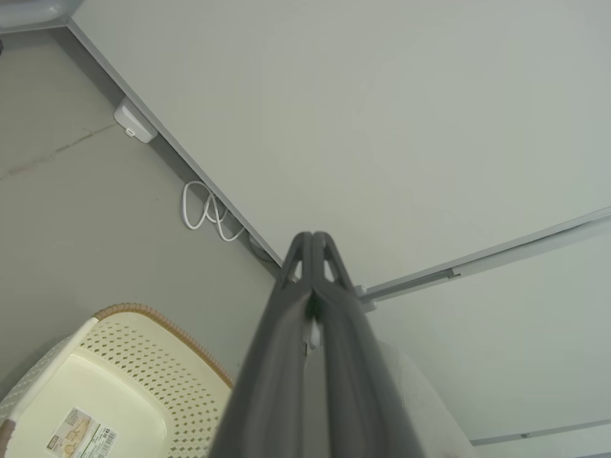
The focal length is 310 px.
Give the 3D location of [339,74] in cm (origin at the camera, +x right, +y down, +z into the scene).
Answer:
(6.7, -30.1, 58.9)

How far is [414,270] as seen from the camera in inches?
34.65

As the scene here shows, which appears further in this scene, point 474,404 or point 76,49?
point 474,404

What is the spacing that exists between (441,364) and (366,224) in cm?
68.6

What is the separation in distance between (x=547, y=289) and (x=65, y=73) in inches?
51.01

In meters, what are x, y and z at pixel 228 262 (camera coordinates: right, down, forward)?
(-0.202, 0.088, 0.831)

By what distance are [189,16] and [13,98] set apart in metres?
0.334

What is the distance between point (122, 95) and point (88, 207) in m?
0.325

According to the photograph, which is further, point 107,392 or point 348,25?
point 348,25

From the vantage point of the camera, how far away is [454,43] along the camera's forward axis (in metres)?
0.531

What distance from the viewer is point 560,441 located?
1167 mm

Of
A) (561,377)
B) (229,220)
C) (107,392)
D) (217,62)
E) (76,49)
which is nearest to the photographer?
(107,392)

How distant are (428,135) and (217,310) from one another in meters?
0.616

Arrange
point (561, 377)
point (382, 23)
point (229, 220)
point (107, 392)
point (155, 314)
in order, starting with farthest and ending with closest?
point (561, 377)
point (229, 220)
point (382, 23)
point (107, 392)
point (155, 314)

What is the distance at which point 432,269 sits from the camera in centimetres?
86.4

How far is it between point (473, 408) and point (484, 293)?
0.687 metres

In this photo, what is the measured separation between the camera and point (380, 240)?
82.4cm

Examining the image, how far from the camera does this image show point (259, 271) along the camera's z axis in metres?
0.931

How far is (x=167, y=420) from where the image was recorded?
521 mm

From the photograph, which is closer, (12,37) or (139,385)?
(139,385)

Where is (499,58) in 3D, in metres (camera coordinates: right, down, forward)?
(0.357, -0.315, 0.534)

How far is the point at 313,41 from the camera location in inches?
22.04

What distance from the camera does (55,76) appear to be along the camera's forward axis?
60.3 cm
